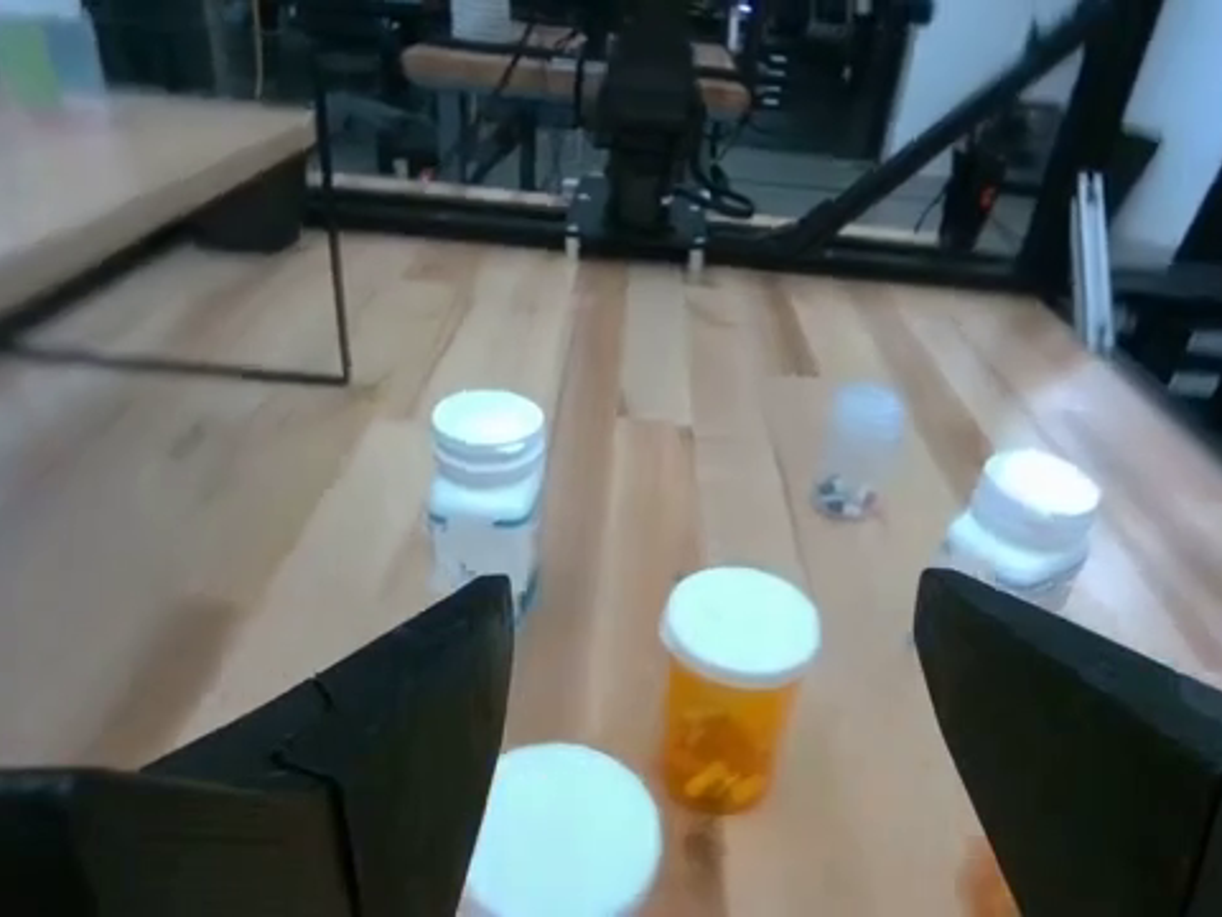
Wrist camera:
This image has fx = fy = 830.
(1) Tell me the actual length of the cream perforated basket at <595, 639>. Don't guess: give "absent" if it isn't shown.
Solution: absent
